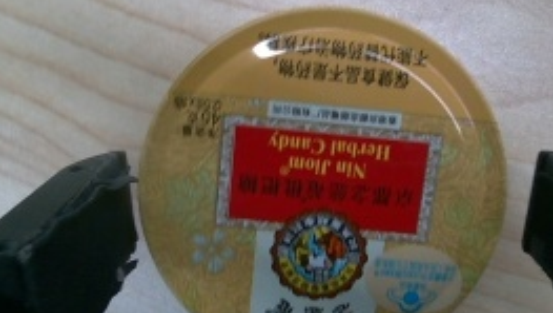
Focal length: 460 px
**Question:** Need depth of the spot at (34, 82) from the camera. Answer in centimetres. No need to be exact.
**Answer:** 11cm

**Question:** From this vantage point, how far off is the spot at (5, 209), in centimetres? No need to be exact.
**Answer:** 11cm

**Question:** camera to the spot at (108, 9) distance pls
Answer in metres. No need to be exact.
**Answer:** 0.10m

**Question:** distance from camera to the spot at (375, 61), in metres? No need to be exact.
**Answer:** 0.08m

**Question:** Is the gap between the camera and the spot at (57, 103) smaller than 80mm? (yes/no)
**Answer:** No

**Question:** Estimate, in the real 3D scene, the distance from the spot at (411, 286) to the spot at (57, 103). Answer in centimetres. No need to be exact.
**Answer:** 9cm

